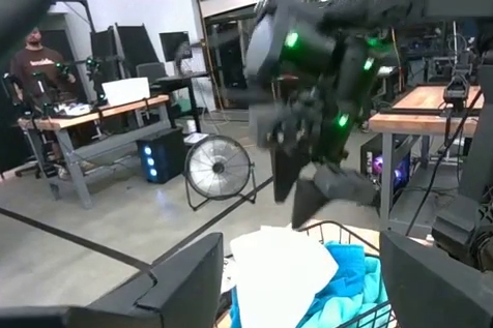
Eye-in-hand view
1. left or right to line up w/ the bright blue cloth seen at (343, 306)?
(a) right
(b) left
(a) right
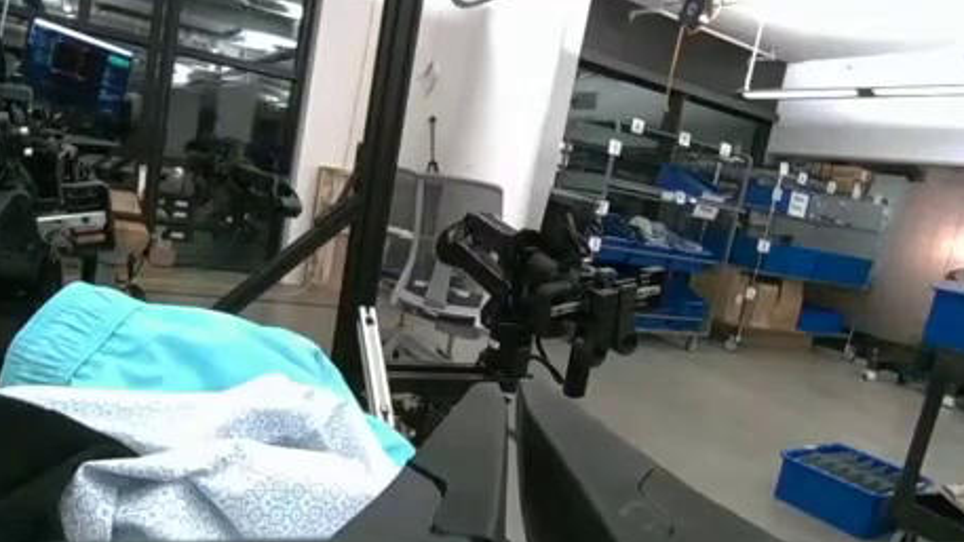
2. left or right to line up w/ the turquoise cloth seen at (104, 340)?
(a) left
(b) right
(a) left
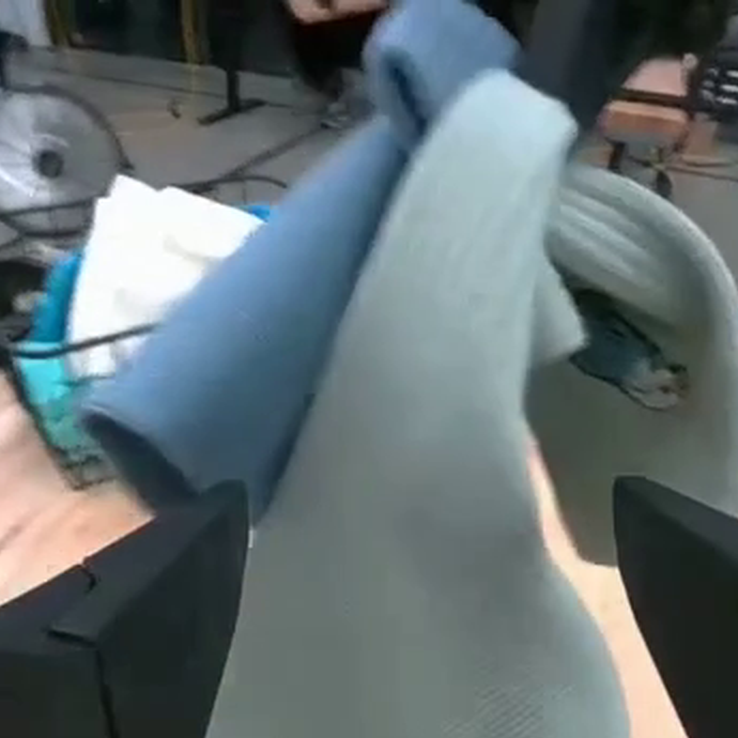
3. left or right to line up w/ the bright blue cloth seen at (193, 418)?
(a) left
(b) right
(a) left
